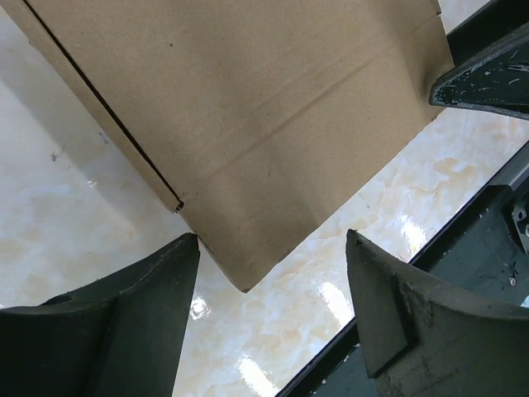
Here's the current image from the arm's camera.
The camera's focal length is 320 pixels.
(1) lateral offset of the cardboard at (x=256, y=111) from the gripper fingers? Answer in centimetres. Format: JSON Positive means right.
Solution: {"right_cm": -0.6}
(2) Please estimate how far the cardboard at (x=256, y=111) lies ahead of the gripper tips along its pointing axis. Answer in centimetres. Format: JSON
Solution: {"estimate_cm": 3.6}
